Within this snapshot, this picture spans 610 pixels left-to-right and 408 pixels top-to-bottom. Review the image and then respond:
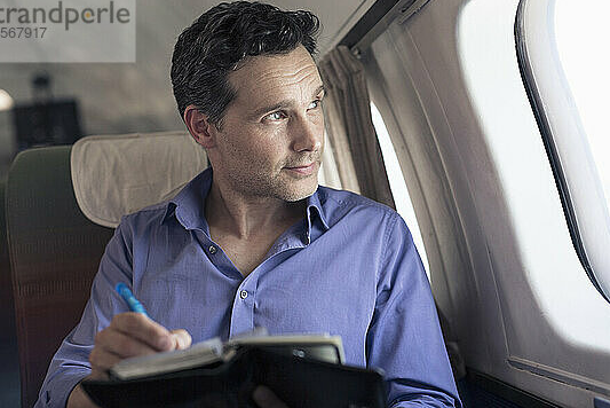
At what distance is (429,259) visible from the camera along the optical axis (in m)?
2.25

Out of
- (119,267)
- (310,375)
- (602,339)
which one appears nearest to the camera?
(310,375)

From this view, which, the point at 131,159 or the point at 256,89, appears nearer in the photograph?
the point at 256,89

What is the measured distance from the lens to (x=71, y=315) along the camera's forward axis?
2109mm

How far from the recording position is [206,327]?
1.72 meters

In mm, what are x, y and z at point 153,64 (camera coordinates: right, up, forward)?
(-415, 382, 2176)

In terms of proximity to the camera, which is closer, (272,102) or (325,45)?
(272,102)

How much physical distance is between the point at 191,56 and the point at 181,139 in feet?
1.32

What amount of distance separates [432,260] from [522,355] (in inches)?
19.1

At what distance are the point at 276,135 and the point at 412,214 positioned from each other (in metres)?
0.80

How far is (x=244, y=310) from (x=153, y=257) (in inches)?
11.2

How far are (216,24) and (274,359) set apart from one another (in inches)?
34.2

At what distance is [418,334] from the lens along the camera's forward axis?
1.67 metres

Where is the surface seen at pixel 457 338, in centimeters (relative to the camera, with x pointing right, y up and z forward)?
(41, -36, 213)

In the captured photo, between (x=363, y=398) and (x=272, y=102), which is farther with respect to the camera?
(x=272, y=102)

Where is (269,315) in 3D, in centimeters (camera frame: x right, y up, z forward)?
(-8, -24, 170)

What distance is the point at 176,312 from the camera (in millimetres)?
1741

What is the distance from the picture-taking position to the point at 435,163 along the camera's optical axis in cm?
207

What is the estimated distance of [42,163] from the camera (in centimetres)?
213

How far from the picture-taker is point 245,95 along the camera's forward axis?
5.73ft

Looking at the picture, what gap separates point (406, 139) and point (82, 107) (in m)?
0.89

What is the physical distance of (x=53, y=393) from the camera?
1.63 meters

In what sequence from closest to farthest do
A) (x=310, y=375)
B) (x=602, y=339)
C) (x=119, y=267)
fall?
(x=310, y=375) < (x=602, y=339) < (x=119, y=267)
